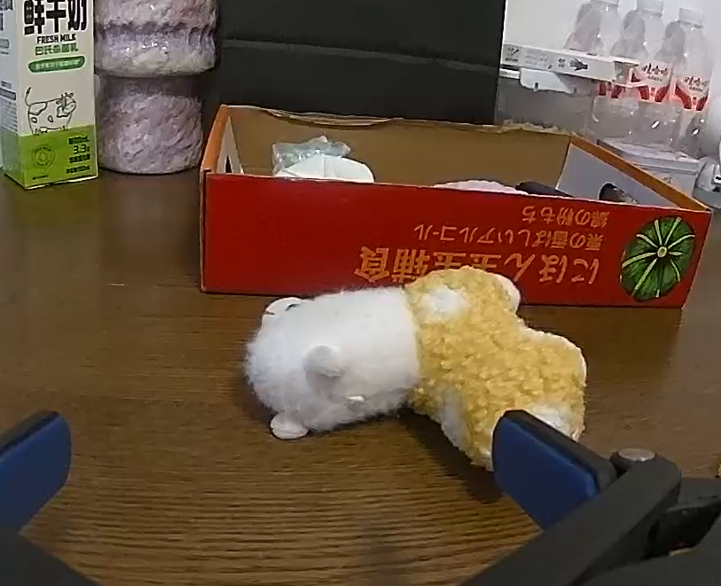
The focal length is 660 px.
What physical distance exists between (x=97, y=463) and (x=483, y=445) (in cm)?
14.4

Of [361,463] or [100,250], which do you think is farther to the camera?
[100,250]

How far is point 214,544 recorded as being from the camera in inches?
8.10

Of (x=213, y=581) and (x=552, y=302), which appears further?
(x=552, y=302)

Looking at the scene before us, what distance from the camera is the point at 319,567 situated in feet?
0.667

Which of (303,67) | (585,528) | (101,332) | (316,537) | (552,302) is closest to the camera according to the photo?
(585,528)

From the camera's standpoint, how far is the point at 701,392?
0.328 meters

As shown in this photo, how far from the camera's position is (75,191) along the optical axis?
524 millimetres

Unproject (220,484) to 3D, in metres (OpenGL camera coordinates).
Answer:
(-0.050, -0.071, -0.233)

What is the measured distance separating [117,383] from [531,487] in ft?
0.698

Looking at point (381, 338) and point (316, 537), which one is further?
point (381, 338)

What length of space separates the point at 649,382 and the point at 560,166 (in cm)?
32.4

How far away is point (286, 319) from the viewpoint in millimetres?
265

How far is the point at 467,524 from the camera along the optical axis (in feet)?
0.752

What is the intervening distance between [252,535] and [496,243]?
0.232 metres

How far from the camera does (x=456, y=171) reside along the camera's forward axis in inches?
23.49

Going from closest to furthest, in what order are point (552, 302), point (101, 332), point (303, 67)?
point (101, 332)
point (552, 302)
point (303, 67)

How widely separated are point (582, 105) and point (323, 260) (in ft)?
1.260

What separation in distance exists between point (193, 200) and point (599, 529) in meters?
0.490

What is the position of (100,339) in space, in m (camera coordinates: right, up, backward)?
(-0.129, -0.025, -0.313)

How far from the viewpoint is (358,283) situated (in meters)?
0.382

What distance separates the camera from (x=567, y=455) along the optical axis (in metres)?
0.114

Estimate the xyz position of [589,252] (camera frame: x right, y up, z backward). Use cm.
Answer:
(14.3, 2.4, -39.5)
